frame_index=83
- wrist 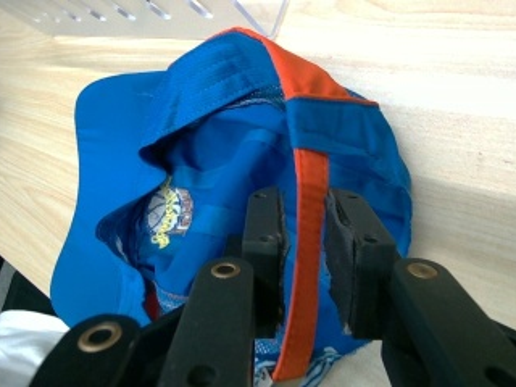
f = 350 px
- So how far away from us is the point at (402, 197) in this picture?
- 13.8 cm.
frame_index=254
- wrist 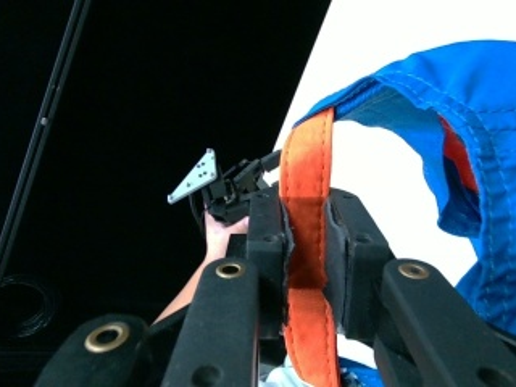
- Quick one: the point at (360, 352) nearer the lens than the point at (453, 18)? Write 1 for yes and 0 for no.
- 0
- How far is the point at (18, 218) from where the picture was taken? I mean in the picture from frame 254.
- 107.7 cm.
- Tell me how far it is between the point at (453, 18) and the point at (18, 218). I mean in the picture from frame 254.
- 120.0 cm.
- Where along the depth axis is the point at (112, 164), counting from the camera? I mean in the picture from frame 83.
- 25.5 cm.
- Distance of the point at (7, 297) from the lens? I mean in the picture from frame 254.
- 119.1 cm.
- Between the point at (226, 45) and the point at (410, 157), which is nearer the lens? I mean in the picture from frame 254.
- The point at (410, 157).
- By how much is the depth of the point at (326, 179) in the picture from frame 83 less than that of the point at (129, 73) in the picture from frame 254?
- 98.2 cm.
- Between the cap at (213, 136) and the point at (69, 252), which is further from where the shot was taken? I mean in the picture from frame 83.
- The point at (69, 252).
